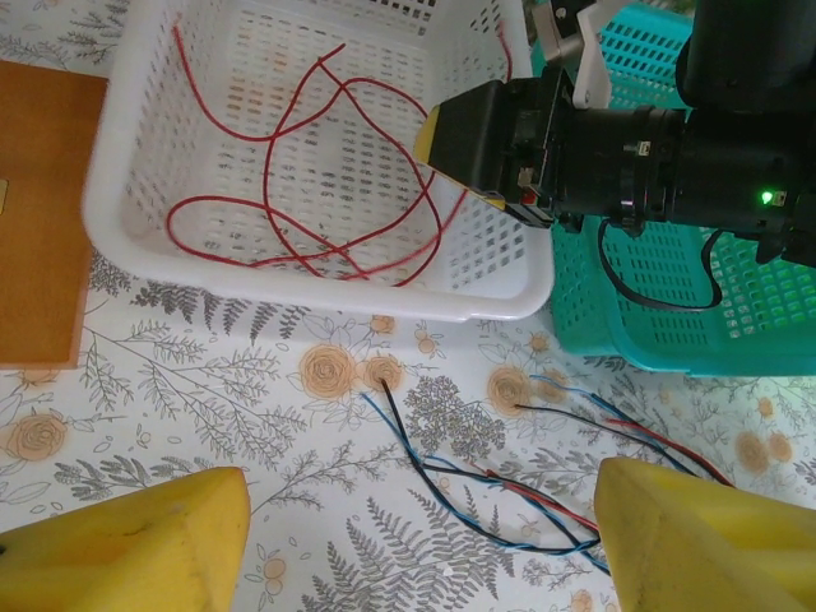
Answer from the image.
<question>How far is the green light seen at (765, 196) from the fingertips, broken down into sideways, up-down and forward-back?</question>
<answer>right by 5.8 inches, up by 0.9 inches and forward by 5.5 inches</answer>
